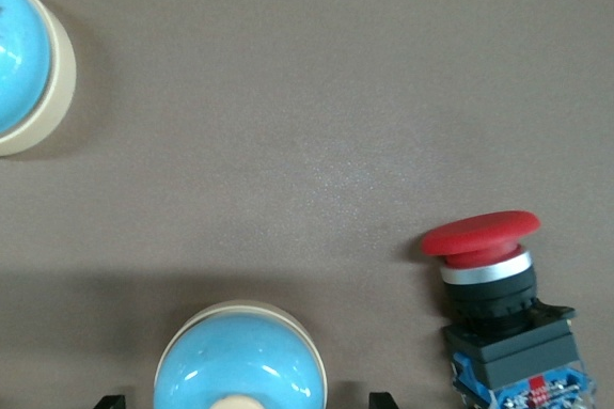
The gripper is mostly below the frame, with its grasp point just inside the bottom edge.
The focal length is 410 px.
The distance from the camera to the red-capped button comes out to 5.2 in.
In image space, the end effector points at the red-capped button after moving up.
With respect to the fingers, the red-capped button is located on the right.
